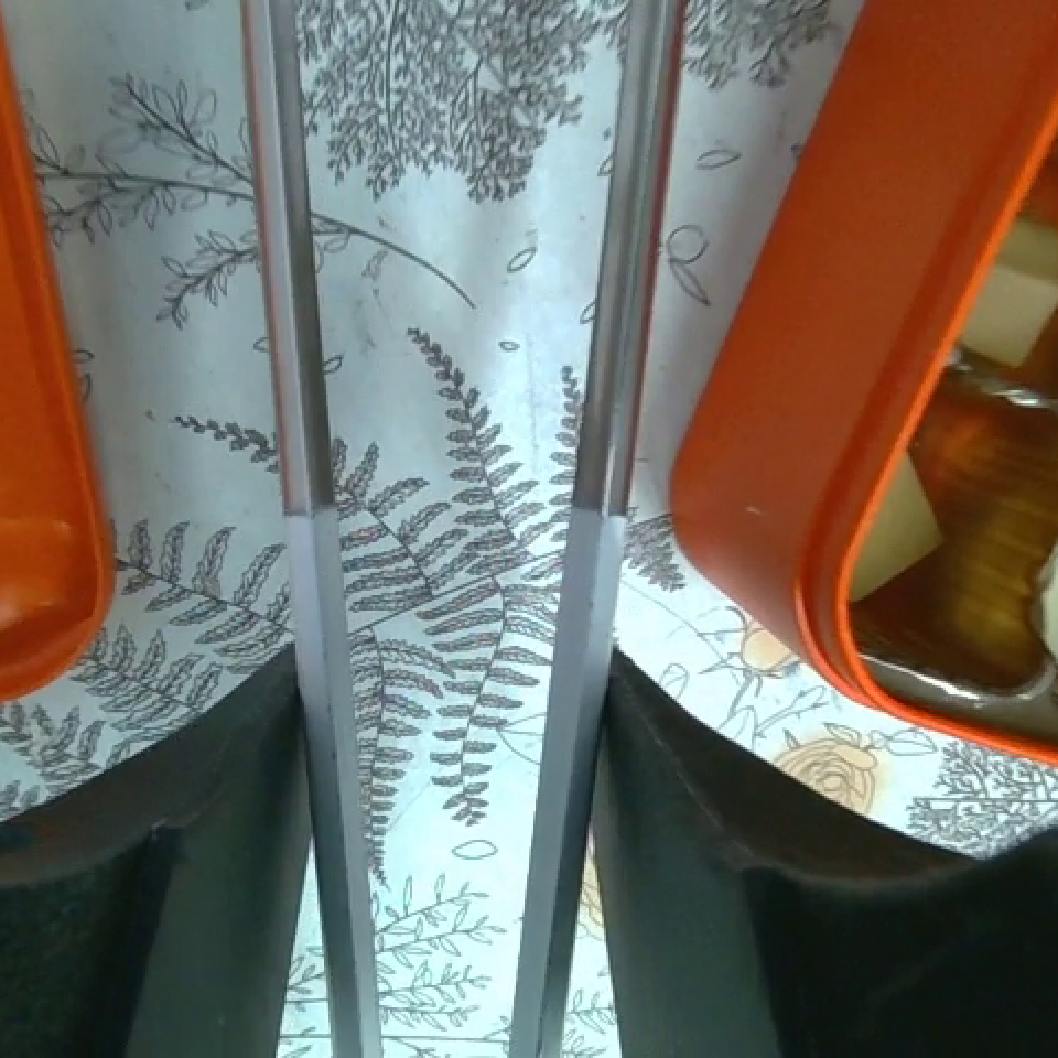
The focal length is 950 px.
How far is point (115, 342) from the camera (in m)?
0.16
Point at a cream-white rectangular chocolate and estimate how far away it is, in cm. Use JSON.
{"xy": [1019, 296], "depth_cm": 15.2}
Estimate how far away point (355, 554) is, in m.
0.18
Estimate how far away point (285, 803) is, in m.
0.12
